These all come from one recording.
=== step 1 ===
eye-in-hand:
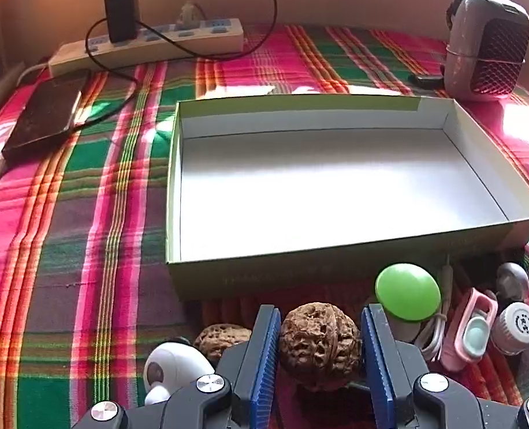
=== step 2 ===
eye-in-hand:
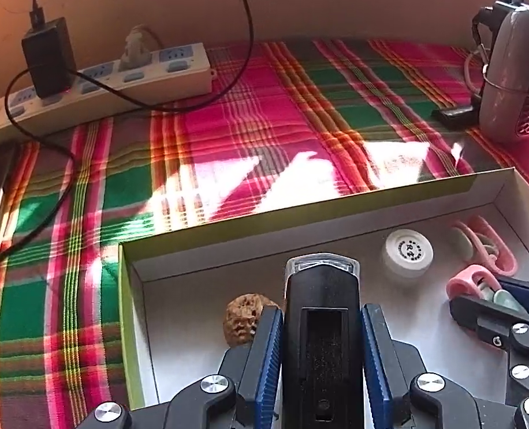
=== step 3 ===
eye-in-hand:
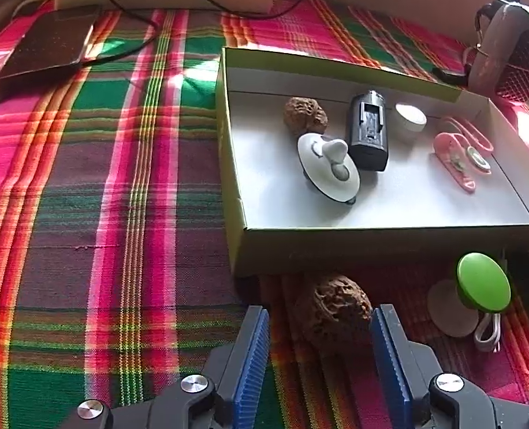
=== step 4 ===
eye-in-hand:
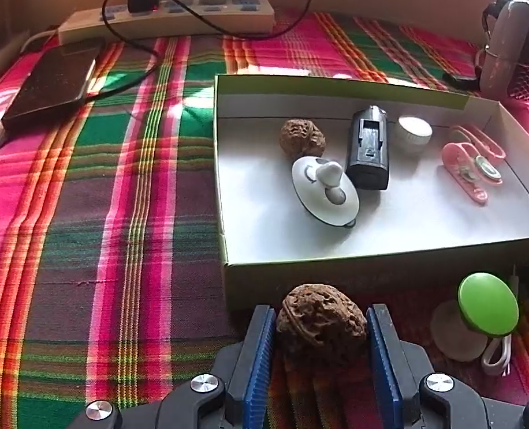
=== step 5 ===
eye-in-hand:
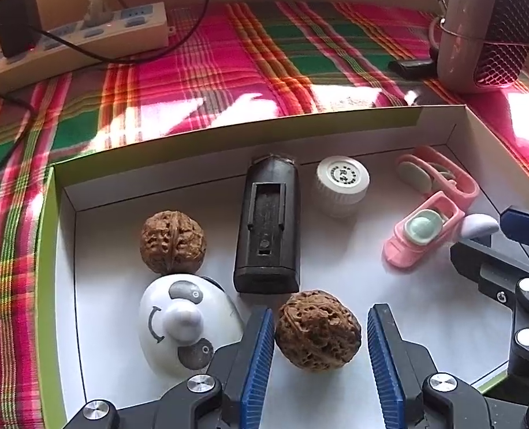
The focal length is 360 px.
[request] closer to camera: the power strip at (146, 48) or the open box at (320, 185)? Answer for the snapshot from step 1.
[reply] the open box
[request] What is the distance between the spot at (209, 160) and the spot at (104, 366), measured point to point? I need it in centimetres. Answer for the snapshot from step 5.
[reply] 10.8 centimetres
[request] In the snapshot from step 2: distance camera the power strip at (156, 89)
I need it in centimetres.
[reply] 29.4 centimetres
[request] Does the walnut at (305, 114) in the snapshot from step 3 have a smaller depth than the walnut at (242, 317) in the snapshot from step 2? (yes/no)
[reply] no
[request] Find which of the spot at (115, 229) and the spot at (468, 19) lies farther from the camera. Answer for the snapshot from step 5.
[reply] the spot at (468, 19)
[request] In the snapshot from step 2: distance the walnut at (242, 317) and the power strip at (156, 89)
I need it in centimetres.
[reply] 23.2 centimetres
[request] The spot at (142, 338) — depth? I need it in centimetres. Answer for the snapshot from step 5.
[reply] 11.7 centimetres
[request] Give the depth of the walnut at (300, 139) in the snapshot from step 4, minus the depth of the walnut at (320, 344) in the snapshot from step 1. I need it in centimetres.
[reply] 10.2 centimetres
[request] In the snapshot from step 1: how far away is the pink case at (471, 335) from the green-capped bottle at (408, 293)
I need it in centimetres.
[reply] 4.0 centimetres
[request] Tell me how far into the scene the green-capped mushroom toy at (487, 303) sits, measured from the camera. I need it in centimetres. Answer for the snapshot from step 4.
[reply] 12.8 centimetres
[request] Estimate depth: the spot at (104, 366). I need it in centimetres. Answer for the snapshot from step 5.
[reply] 12.6 centimetres
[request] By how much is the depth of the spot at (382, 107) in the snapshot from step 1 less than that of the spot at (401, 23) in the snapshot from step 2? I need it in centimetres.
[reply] 13.7 centimetres
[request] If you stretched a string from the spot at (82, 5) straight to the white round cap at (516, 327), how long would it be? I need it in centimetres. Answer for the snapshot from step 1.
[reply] 62.9 centimetres
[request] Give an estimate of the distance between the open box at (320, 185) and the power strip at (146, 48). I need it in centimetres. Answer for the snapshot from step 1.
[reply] 29.4 centimetres
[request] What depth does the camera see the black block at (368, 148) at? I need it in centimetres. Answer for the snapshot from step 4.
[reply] 20.4 centimetres
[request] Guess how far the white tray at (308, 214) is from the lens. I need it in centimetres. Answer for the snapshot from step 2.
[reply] 17.5 centimetres
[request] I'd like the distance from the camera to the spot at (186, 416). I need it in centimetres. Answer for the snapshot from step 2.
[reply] 6.8 centimetres
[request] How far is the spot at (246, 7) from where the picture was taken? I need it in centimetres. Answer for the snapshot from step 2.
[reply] 36.1 centimetres
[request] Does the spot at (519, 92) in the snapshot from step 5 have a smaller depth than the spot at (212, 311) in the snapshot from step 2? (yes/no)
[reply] no
